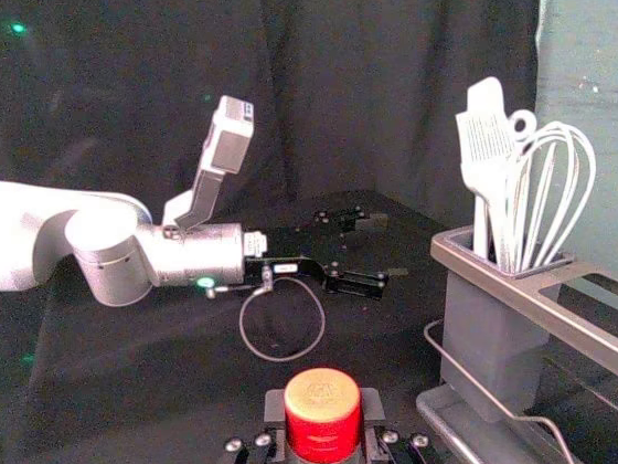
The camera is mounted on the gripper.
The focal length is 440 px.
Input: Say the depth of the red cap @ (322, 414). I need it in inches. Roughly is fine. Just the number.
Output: 5
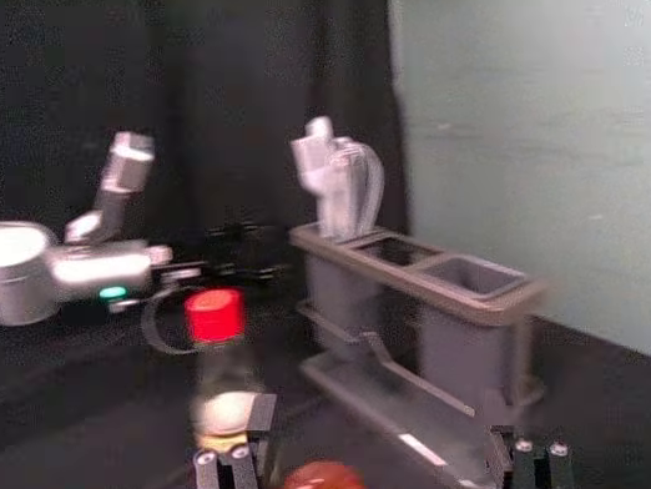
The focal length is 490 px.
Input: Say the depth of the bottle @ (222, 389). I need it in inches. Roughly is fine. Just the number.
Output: 13
